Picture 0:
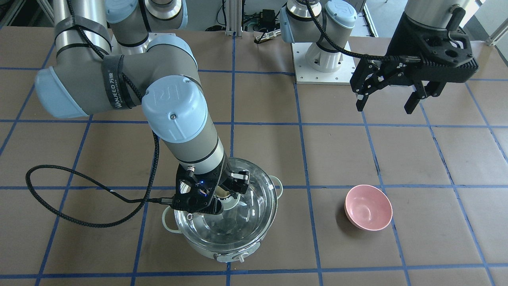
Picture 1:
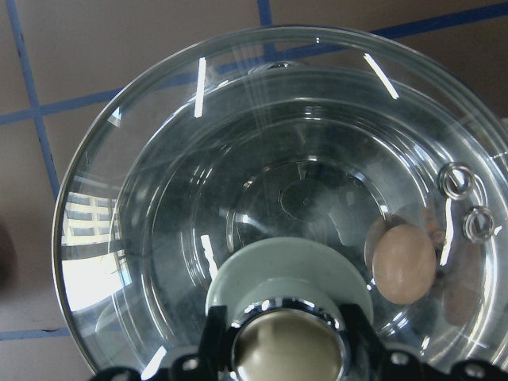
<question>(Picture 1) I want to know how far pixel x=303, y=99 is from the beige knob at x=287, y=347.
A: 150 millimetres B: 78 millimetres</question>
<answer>A</answer>
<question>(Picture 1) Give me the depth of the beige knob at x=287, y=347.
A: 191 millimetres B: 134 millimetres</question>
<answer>B</answer>
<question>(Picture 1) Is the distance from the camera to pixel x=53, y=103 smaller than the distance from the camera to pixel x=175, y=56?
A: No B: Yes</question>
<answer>A</answer>
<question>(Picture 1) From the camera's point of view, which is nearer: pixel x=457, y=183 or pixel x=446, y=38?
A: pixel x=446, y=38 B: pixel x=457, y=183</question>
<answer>B</answer>
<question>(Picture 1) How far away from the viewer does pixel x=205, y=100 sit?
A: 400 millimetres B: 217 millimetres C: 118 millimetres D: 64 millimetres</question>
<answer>B</answer>
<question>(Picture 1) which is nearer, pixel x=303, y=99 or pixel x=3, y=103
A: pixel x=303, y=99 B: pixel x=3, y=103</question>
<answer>A</answer>
